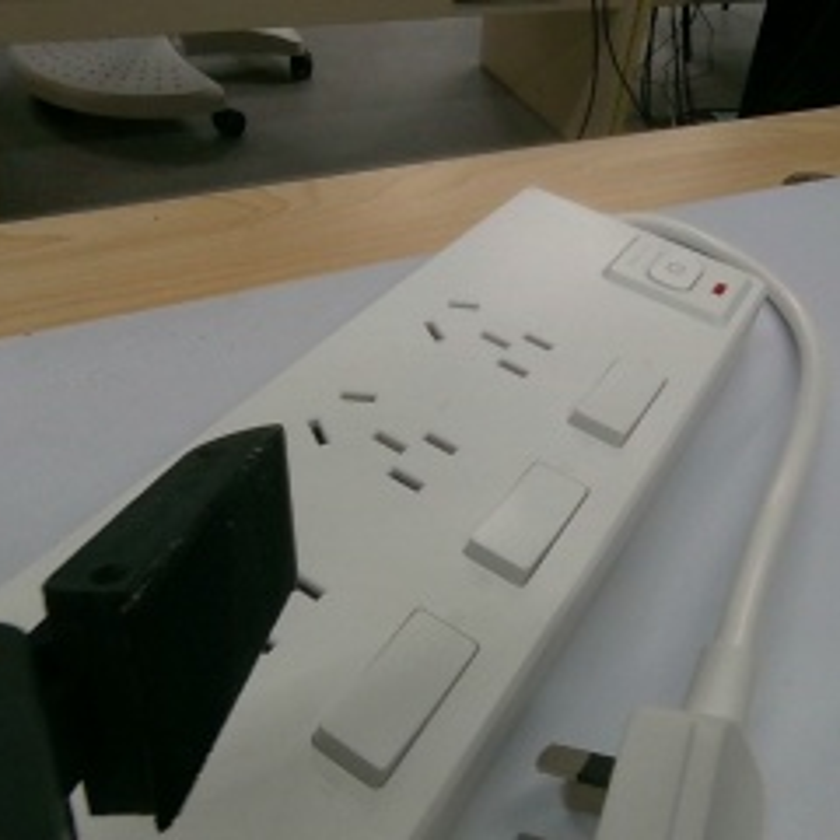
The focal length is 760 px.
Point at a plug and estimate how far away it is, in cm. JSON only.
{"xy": [677, 792], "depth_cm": 11.0}
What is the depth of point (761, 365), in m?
0.238
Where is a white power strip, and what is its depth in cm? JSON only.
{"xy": [484, 411], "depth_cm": 17.6}
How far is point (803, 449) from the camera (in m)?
0.179
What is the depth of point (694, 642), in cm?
16.9
